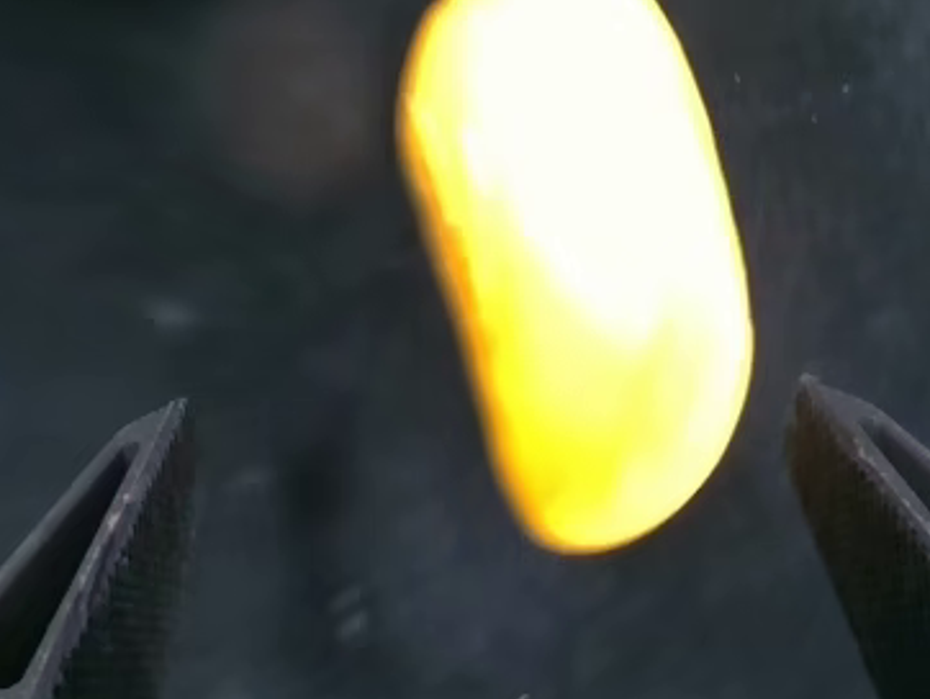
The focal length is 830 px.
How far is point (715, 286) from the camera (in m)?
0.154
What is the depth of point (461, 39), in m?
0.148
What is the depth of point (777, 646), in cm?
20.1
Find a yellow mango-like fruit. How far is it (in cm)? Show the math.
Position in the image: (553, 127)
Opposite edges: (445, 295), (728, 209)
Span in the image = √((728 − 445)² + (295 − 209)²) = 296 px
Physical span ≈ 5.5 cm
Depth = focal length × physical span / span in the image = 830 × 5.5 / 296 = 15.4 cm
